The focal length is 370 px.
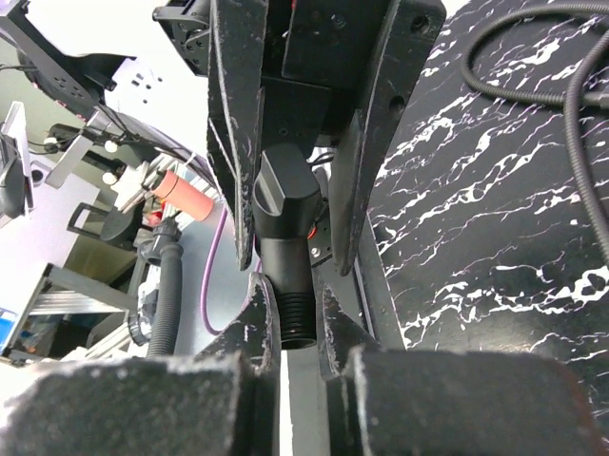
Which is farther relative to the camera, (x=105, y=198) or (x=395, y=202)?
(x=105, y=198)

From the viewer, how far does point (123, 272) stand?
289.0cm

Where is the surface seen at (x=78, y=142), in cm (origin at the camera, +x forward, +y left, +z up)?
(76.8, 47.8, 18.6)

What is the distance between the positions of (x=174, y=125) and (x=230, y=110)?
0.346m

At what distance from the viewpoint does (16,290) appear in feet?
5.969

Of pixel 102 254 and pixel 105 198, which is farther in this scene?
pixel 102 254

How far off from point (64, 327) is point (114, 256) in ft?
2.058

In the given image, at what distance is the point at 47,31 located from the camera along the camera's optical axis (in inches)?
14.05

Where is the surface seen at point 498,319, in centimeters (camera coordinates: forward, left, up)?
(34.6, -17.7, -8.2)

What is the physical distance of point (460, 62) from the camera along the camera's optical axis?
56.7cm

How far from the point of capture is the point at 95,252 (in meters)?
2.749

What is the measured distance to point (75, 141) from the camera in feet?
2.513

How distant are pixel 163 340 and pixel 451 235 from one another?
529 mm

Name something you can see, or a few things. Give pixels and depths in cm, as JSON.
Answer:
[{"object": "fitting", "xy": [285, 214], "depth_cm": 12.4}]

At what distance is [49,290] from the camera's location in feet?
6.553

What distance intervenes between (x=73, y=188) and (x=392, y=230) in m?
2.181

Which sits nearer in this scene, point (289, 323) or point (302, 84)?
point (289, 323)

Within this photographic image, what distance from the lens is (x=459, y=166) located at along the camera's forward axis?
0.467 m
